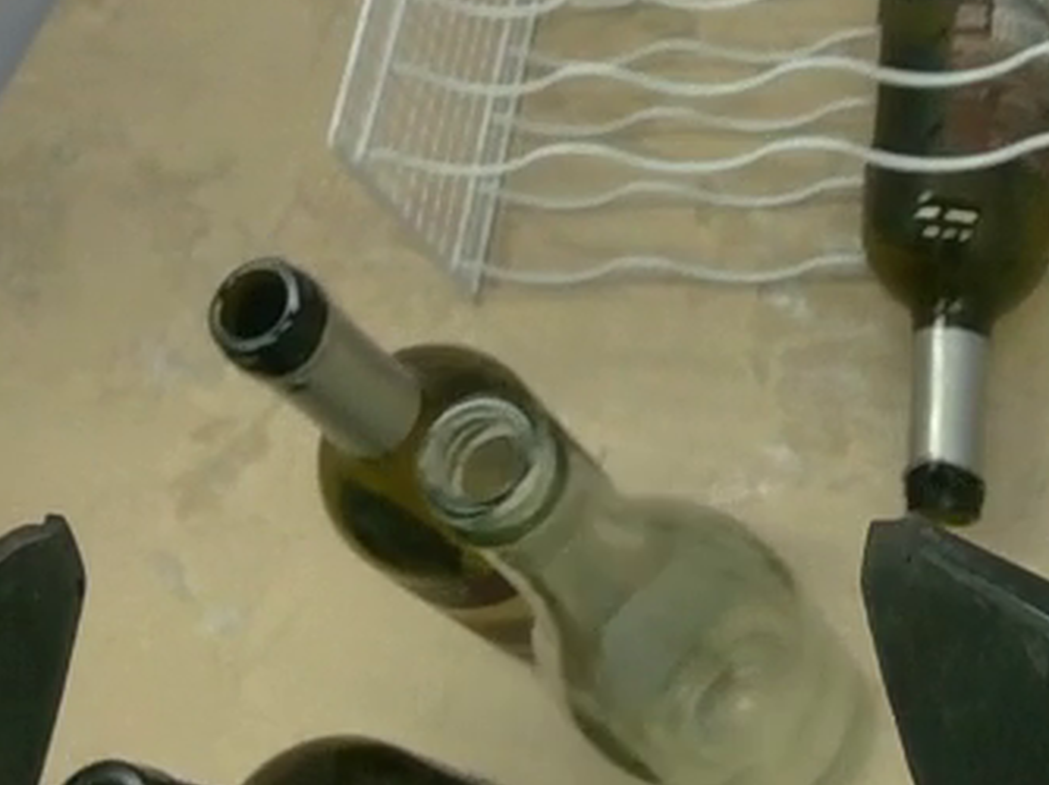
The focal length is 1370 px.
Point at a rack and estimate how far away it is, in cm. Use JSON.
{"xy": [601, 117], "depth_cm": 68.6}
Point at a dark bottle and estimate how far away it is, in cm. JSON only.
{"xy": [372, 390], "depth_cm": 36.1}
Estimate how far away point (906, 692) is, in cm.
13.1
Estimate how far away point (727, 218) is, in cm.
63.4
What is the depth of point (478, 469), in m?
0.283
